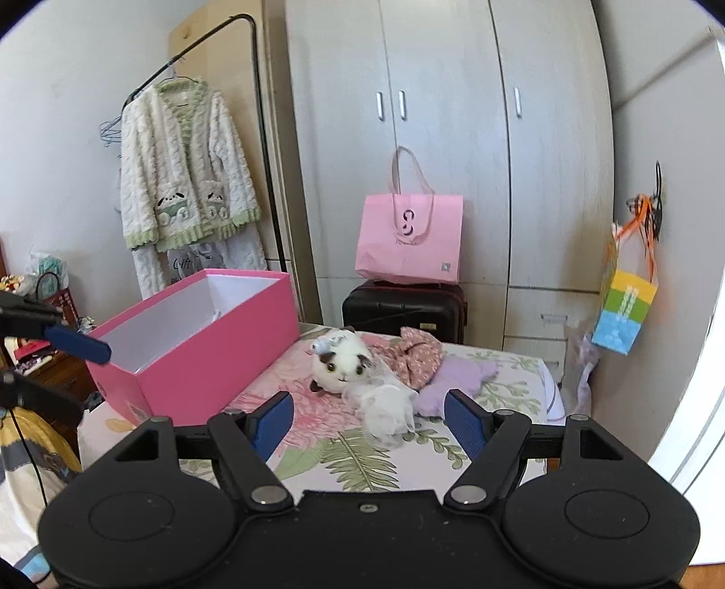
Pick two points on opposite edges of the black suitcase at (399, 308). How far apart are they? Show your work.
Real span ≈ 37.6 cm
Opposite edges: (343, 303), (466, 315)
Apparent span = √((466 − 343)² + (315 − 303)²) = 124 px
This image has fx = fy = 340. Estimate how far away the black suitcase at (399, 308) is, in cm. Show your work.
Distance = focal length × real span / apparent span = 340 × 37.6 / 124 = 103.1 cm
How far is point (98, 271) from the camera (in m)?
1.249
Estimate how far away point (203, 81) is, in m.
0.936
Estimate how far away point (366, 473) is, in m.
0.293
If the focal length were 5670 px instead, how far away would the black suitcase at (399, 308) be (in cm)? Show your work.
Distance = focal length × real span / apparent span = 5670 × 37.6 / 124 = 1719.3 cm
